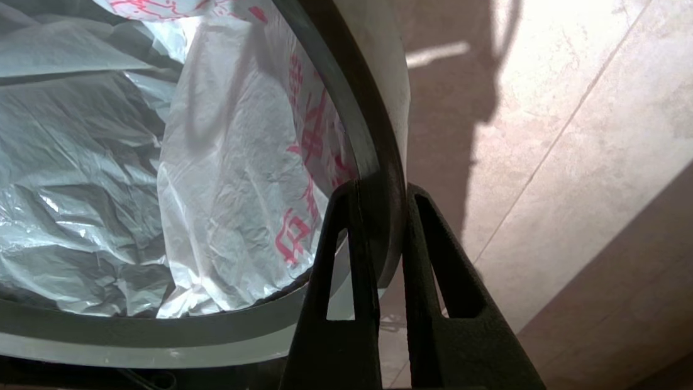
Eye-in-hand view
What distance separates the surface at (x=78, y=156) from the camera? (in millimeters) About 200 millimeters
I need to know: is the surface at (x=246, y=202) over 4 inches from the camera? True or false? True
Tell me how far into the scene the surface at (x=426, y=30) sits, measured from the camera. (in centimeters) About 38.6 centimeters
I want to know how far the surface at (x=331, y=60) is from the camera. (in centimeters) About 8.8 centimeters
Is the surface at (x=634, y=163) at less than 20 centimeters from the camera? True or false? False
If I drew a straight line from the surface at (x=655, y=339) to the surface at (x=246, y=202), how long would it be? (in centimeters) About 90.8 centimeters
